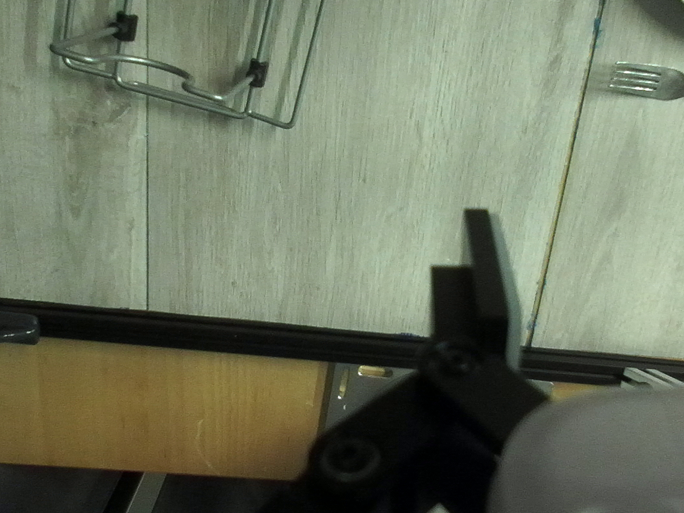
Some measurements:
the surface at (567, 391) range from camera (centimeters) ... 54.9
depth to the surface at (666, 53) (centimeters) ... 45.2
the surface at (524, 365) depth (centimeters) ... 54.3
